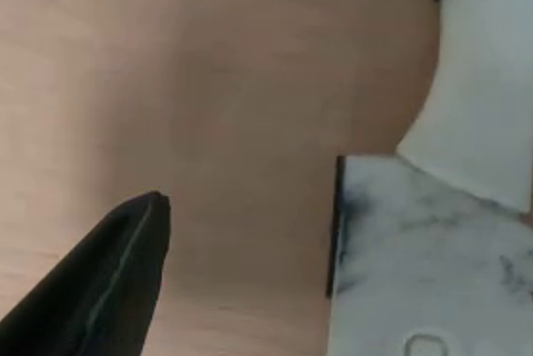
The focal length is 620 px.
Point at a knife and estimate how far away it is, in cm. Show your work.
Position in the image: (436, 250)
Edges: (336, 205), (525, 225)
Size in pixels = sqrt((525 - 336)^2 + (225 - 205)^2) = 190 px
True size ≈ 4.3 cm
Distance from the camera = focal length * true size / size in pixels = 620 * 4.3 / 190 = 14.0 cm
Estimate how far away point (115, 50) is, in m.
0.149
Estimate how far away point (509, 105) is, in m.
0.137
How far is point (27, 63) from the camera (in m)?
0.149
